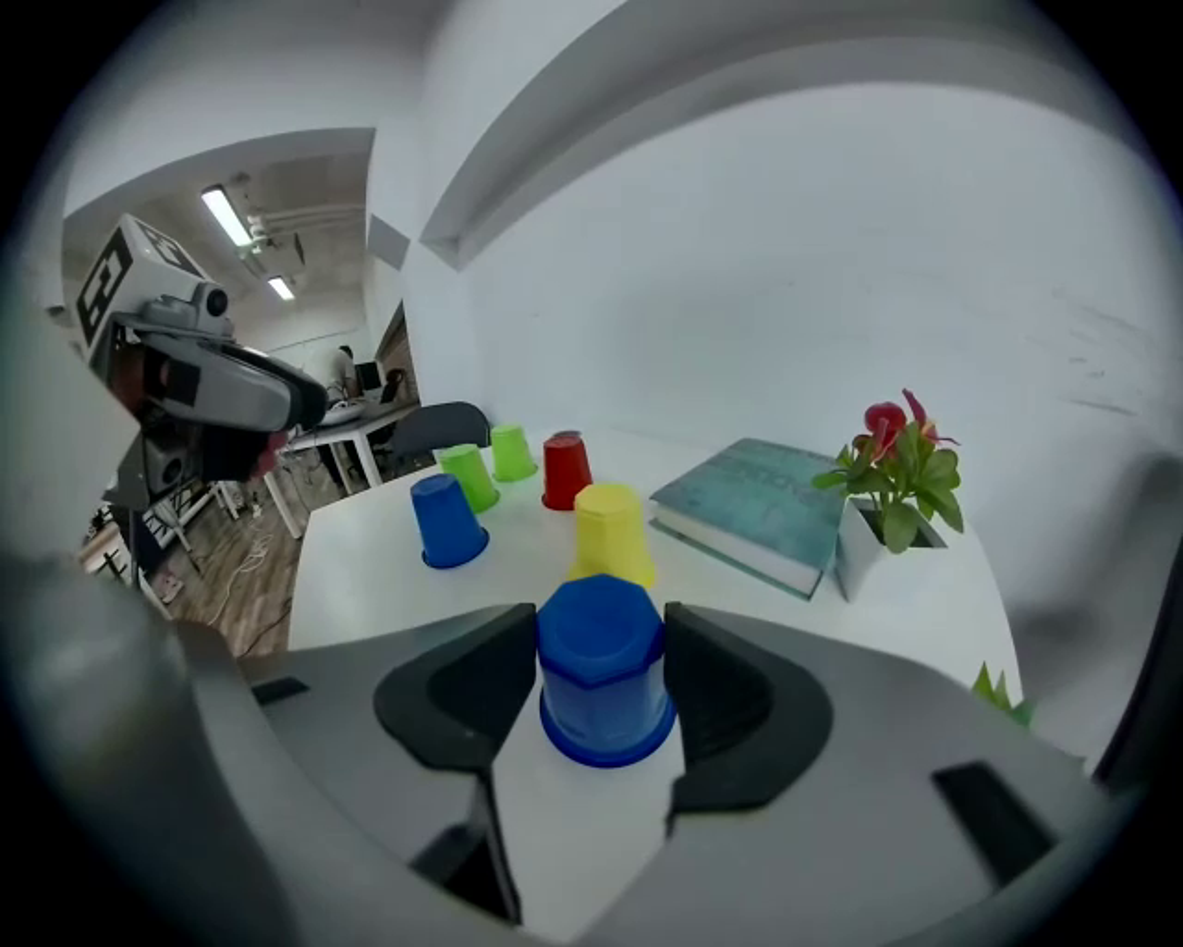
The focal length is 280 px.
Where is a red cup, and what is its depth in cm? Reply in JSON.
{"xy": [564, 455], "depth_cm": 31.4}
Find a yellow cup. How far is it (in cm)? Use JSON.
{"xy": [610, 528], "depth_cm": 18.9}
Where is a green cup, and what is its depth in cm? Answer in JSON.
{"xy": [463, 461], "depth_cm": 31.9}
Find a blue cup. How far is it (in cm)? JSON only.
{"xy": [453, 537], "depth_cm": 24.6}
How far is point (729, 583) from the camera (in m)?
0.208
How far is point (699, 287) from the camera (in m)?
0.382
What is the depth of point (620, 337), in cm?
52.9
